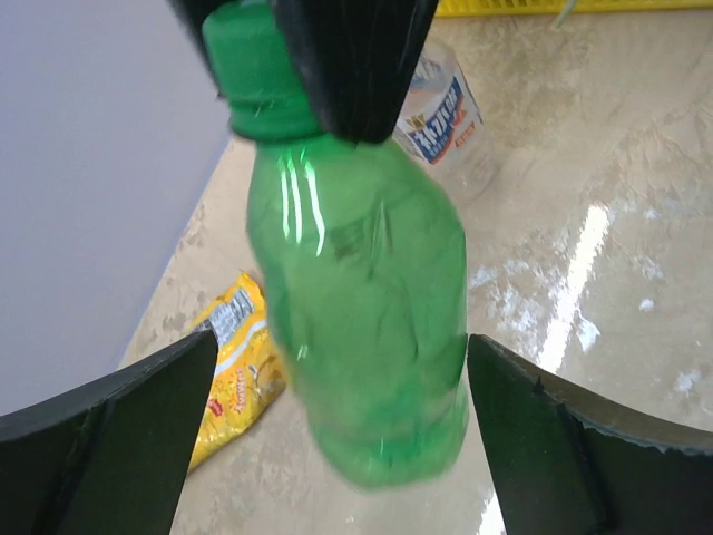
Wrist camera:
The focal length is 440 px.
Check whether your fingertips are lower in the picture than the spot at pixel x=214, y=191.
yep
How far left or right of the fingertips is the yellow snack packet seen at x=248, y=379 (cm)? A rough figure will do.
11 cm to the left
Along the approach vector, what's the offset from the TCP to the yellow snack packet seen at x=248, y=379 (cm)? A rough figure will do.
approximately 15 cm
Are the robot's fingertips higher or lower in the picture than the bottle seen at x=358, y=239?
lower
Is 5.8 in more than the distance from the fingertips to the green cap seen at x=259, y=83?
yep
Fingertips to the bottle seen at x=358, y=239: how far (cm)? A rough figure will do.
approximately 7 cm
